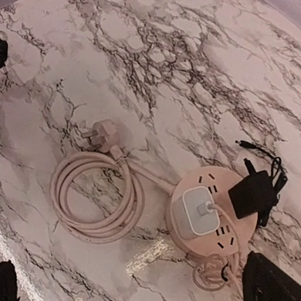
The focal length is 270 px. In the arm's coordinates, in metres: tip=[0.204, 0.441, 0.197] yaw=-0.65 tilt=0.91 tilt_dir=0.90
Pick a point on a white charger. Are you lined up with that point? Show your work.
White charger: at (202, 209)
Going straight down, the gripper lands at: (120, 270)
Gap right in the image: about 0.070 m
Gap up in the image: about 0.051 m
Image right, in the arm's axes = (cos(yaw), sin(yaw)) = (cos(-0.65), sin(-0.65)) = (0.796, -0.605)
Image up, in the arm's axes = (-sin(yaw), cos(yaw)) = (0.605, 0.796)
Move = gap right * image right + gap up * image up = 0.070 * (0.796, -0.605) + 0.051 * (0.605, 0.796) = (0.087, -0.002) m
Target = tip + move = (0.204, 0.441) + (0.087, -0.002) = (0.291, 0.439) m
Distance to move = sqrt(0.087^2 + (-0.002)^2) = 0.087 m
Lined up (within 0.02 m)? 0.087 >= 0.02, so no
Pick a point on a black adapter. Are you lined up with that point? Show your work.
Black adapter: at (250, 195)
Going straight down, the gripper lands at: (120, 270)
Gap right in the image: about 0.121 m
Gap up in the image: about 0.063 m
Image right, in the arm's axes = (cos(yaw), sin(yaw)) = (cos(-0.65), sin(-0.65)) = (0.796, -0.605)
Image up, in the arm's axes = (-sin(yaw), cos(yaw)) = (0.605, 0.796)
Move = gap right * image right + gap up * image up = 0.121 * (0.796, -0.605) + 0.063 * (0.605, 0.796) = (0.134, -0.023) m
Target = tip + move = (0.204, 0.441) + (0.134, -0.023) = (0.338, 0.418) m
Distance to move = sqrt(0.134^2 + (-0.023)^2) = 0.136 m
Lined up (within 0.02 m)? 0.136 >= 0.02, so no
